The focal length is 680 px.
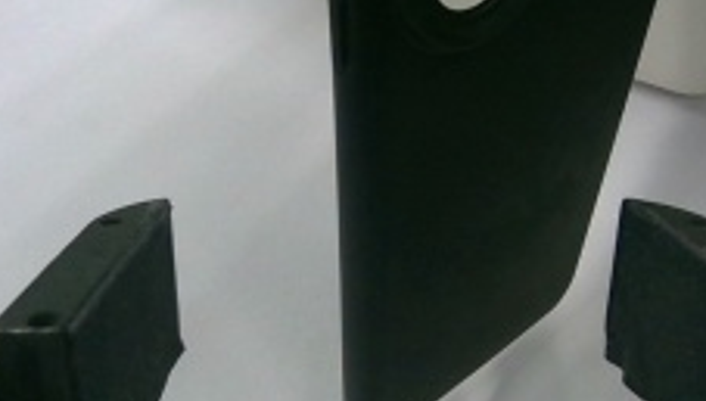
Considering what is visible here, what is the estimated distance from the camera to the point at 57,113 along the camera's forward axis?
0.903ft

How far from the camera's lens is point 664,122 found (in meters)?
0.269

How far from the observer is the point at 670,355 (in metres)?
0.089

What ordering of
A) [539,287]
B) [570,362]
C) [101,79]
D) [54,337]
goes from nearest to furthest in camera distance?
[54,337], [539,287], [570,362], [101,79]

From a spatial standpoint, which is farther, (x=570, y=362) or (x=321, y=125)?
(x=321, y=125)

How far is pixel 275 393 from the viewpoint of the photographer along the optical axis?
193mm

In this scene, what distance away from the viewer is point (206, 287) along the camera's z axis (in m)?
0.217

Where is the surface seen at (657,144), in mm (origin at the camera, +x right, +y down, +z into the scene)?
(117, -22, 261)

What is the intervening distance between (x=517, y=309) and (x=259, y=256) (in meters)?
0.093

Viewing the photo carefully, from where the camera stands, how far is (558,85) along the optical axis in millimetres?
130

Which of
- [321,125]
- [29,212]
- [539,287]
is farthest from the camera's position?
[321,125]

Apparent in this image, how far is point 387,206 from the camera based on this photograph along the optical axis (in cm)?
11.3

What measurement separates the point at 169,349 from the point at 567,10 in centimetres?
8.9

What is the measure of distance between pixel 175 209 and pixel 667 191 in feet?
0.580

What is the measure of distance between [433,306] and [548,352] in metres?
0.079

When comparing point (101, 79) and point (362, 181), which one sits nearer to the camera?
point (362, 181)

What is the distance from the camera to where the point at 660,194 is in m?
0.243

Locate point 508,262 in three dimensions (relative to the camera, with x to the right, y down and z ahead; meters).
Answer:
(0.035, 0.014, 0.151)

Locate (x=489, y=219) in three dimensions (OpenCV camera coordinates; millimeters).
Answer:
(27, 4, 137)

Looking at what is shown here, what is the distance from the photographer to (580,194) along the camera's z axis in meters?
0.159

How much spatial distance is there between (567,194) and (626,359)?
59 mm

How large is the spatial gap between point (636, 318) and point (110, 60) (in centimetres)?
26.3

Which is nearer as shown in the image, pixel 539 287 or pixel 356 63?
pixel 356 63
